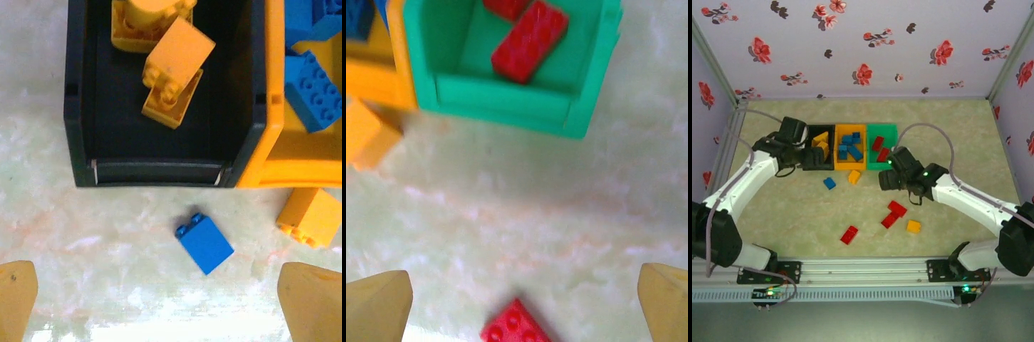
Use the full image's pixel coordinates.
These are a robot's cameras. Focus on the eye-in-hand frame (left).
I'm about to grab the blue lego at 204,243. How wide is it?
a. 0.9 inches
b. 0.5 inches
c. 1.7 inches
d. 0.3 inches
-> c. 1.7 inches
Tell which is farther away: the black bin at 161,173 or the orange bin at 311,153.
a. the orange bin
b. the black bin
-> a. the orange bin
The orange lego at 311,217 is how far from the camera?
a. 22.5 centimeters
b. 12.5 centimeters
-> a. 22.5 centimeters
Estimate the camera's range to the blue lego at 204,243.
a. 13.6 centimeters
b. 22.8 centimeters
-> b. 22.8 centimeters
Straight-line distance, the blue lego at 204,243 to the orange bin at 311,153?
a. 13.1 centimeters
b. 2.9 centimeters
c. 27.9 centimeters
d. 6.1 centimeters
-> a. 13.1 centimeters
